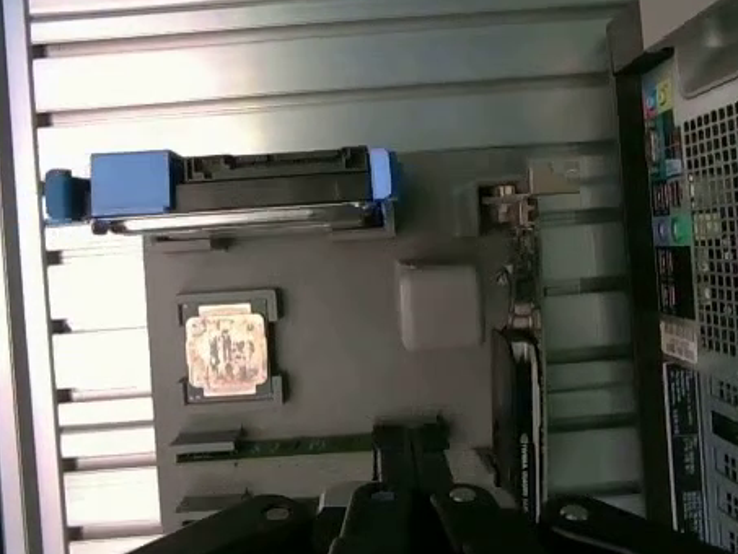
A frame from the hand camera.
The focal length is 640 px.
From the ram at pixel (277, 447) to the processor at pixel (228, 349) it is 6.0 centimetres.
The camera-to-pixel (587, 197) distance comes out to 36.7 centimetres.
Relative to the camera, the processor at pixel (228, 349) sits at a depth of 34.9 centimetres.
